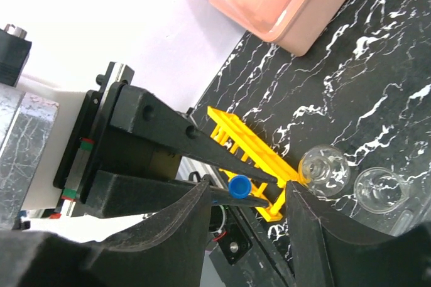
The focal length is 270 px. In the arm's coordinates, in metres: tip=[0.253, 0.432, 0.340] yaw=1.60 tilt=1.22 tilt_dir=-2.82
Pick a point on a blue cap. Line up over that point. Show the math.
Blue cap: pixel (239, 185)
Going straight down, the gripper lands at: (384, 201)
Gap right in the picture ≈ -0.004 m
Gap up in the picture ≈ -0.002 m
Picture right, in the arm's axes = (cos(yaw), sin(yaw)) = (cos(1.60), sin(1.60)) = (-0.029, 1.000)
Picture up, in the arm's axes = (-sin(yaw), cos(yaw)) = (-1.000, -0.029)
Move = gap right × picture right + gap up × picture up = -0.004 × (-0.029, 1.000) + (-0.002) × (-1.000, -0.029) = (0.002, -0.004) m
Goal = tip + move = (0.253, 0.432) + (0.002, -0.004) = (0.255, 0.428) m
Length of the move = √(0.002² + (-0.004)²) = 0.004 m
Lined up before moving (within 0.02 m)? 0.004 < 0.02, so yes
